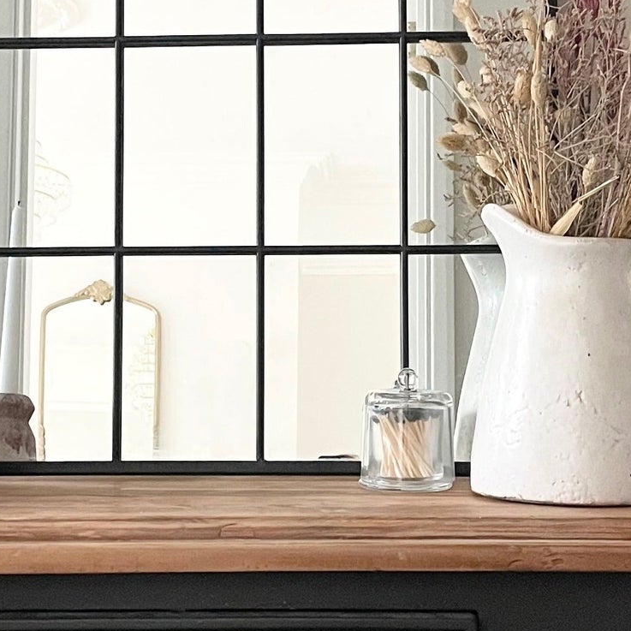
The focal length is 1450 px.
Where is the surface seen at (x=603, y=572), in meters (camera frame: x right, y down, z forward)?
(0.26, 0.23, 1.37)

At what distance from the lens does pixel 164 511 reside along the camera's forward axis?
140cm

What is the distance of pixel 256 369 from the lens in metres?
1.73

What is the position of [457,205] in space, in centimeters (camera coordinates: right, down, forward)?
(17, -13, 174)

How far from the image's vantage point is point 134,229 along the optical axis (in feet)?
5.66

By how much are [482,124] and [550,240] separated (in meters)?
0.18

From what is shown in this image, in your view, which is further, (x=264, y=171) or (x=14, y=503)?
(x=264, y=171)

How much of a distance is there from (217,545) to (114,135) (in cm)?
59

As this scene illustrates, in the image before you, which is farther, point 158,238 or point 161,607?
point 158,238

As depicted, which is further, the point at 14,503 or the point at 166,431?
the point at 166,431

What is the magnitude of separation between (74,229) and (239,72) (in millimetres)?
276

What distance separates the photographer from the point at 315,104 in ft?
5.71

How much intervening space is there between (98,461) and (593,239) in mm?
627

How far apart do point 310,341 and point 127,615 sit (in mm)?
482

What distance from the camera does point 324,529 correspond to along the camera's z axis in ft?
4.47

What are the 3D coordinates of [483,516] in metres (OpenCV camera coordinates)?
(0.16, 0.19, 1.41)

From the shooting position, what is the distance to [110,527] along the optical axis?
1.34 metres

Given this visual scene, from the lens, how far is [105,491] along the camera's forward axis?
1574mm

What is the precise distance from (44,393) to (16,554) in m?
0.41

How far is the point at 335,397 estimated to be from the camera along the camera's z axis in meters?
1.73

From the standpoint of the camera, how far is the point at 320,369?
1734mm
